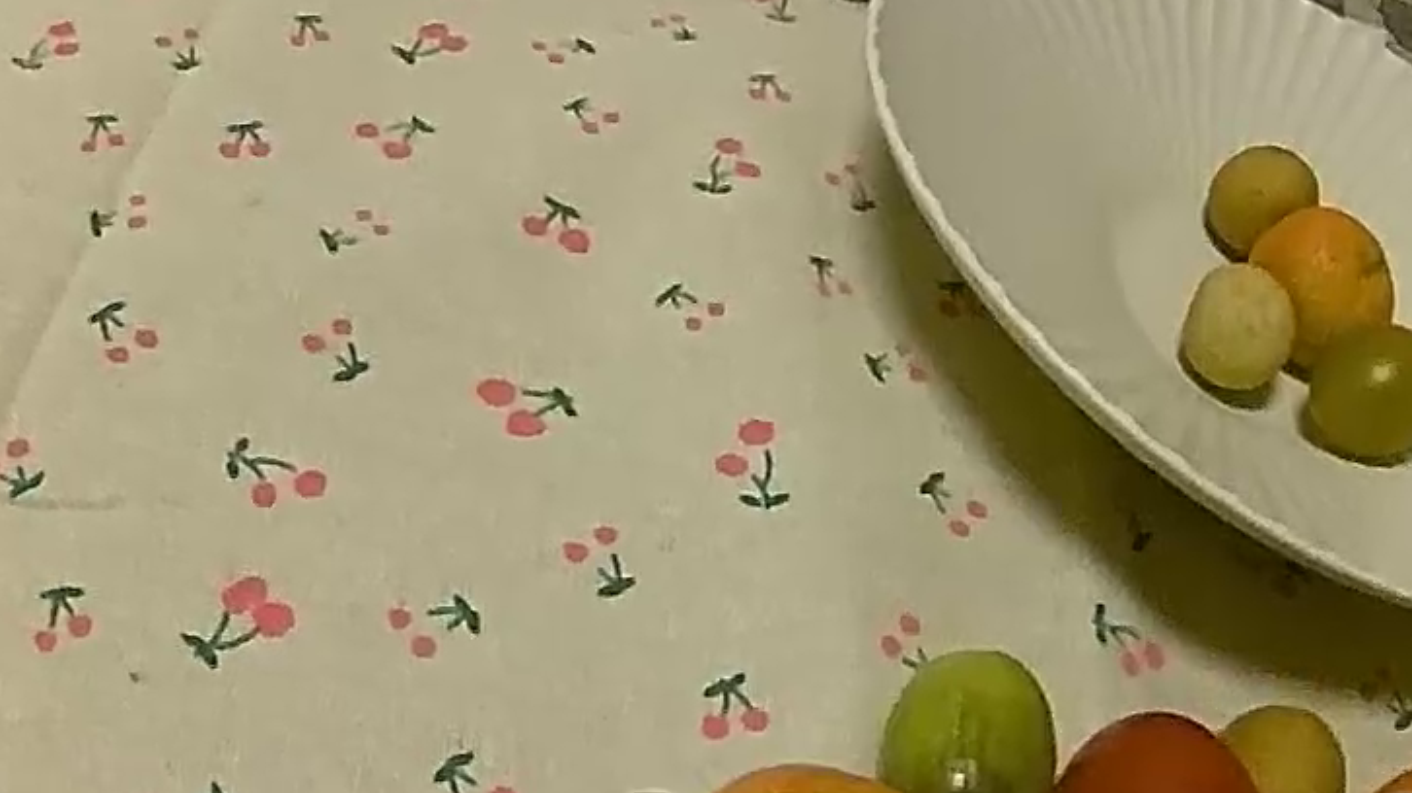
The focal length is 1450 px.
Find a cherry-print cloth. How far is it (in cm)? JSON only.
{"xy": [6, 401], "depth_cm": 21.8}
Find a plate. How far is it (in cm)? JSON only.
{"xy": [1064, 76], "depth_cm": 33.4}
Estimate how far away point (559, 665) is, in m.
0.224
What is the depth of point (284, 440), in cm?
23.4
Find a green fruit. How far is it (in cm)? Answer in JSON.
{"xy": [967, 725], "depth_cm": 21.2}
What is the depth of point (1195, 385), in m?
0.303
